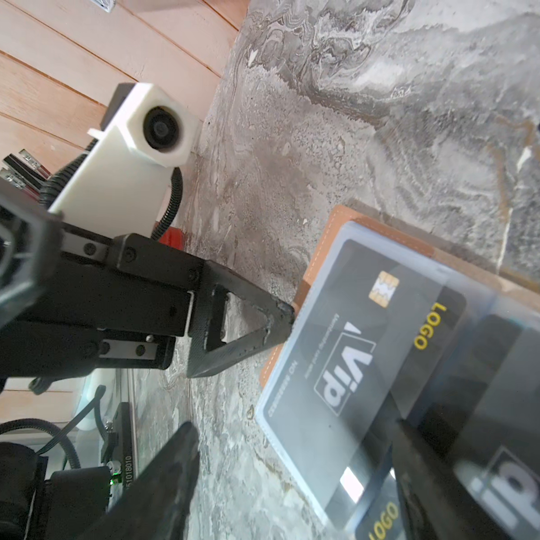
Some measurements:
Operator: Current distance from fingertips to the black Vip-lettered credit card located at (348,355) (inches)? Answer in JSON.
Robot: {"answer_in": 1.4}
